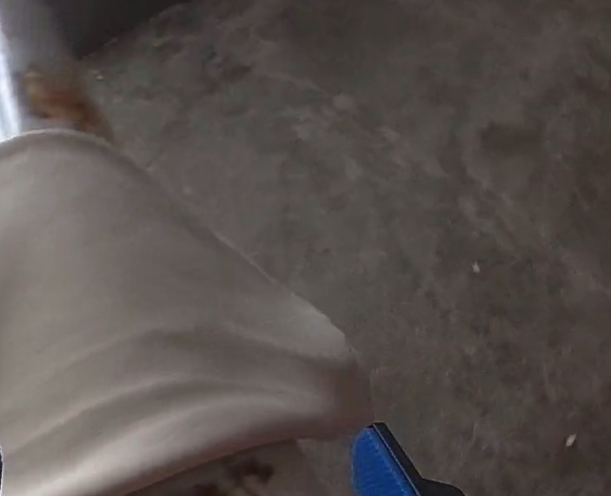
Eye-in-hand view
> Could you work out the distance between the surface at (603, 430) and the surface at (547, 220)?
0.252 m
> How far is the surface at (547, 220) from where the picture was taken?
0.611 m
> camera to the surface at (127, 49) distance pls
1.012 m
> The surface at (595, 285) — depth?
0.561 m
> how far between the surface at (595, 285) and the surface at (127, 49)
0.944 m
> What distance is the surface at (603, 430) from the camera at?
0.497 m
